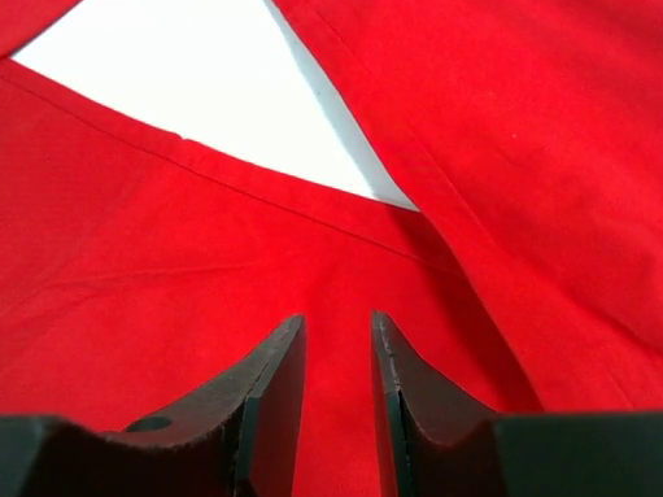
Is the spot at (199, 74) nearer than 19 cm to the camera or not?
no
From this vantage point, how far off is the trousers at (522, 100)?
27.7 cm
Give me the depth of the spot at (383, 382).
9.2 cm
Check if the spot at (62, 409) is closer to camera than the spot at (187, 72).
yes
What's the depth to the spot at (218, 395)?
8.9 cm
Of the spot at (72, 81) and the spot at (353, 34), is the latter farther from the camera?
no
